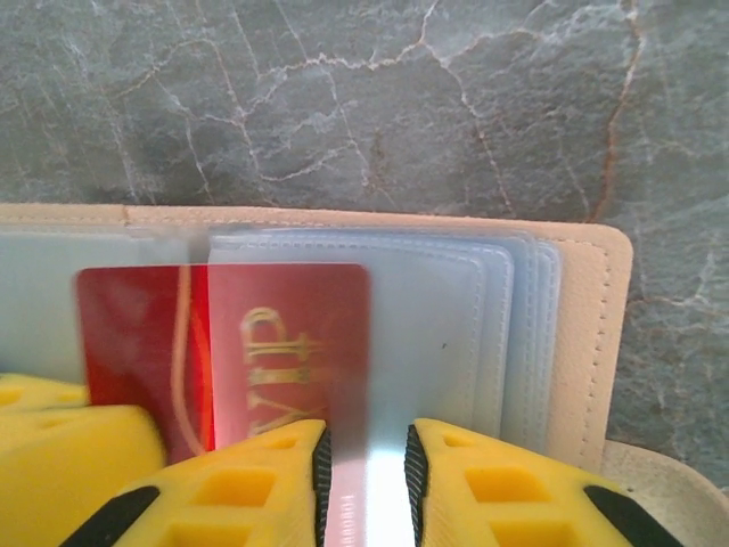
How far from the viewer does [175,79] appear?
0.315ft

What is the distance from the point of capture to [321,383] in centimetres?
9.1

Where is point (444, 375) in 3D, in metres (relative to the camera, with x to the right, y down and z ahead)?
(0.015, 0.020, 0.085)

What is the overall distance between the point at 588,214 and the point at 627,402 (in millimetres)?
36

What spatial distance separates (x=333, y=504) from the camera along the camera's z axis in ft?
0.324

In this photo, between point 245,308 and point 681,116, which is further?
point 245,308

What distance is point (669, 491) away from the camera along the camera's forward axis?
0.270 ft

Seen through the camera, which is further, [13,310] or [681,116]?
[13,310]

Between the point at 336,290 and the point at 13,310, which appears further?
the point at 13,310

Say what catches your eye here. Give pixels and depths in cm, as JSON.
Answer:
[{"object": "holder", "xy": [581, 331], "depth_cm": 7.8}]

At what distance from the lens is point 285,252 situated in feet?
0.293

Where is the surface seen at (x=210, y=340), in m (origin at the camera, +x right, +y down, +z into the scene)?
(-0.033, 0.014, 0.091)

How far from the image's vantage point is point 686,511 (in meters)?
0.082

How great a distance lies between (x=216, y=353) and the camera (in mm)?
92

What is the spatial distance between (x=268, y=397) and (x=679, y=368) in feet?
0.254

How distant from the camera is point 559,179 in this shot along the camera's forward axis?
76 millimetres
